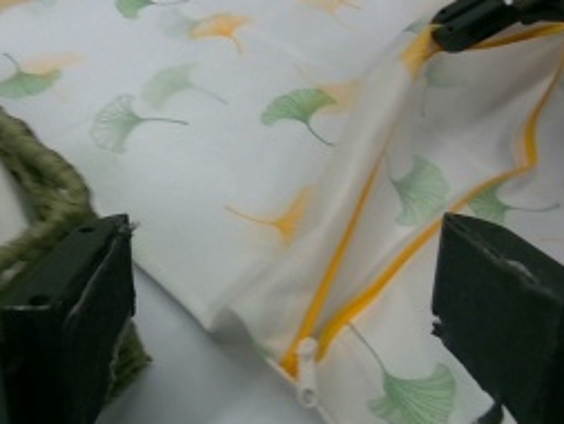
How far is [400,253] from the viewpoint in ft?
0.872

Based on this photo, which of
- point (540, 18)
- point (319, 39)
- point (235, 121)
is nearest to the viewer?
point (540, 18)

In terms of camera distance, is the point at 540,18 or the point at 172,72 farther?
the point at 172,72

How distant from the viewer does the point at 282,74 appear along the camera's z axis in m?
0.362

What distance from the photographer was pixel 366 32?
40.5cm

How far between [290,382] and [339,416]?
25 millimetres

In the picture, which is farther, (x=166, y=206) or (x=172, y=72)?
(x=172, y=72)

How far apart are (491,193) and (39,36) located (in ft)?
1.149

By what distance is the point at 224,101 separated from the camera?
1.106 feet

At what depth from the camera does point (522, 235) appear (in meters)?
0.281

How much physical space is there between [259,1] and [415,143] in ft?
0.674

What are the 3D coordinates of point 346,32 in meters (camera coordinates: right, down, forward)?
(0.052, -0.148, 0.403)

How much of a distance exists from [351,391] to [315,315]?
0.038m

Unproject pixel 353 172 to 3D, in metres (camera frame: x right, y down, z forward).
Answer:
(0.038, -0.021, 0.264)

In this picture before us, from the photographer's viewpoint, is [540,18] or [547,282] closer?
[547,282]

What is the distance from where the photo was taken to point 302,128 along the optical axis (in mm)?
325

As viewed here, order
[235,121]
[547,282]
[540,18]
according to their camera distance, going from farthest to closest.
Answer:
[235,121] → [540,18] → [547,282]

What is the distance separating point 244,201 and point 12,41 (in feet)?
0.795

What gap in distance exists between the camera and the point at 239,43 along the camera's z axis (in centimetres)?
38.3

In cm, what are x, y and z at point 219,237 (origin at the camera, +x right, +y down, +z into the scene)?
(-3.5, 1.4, 26.5)

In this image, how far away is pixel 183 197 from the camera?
0.280m

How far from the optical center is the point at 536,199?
298 mm

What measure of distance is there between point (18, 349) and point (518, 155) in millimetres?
322
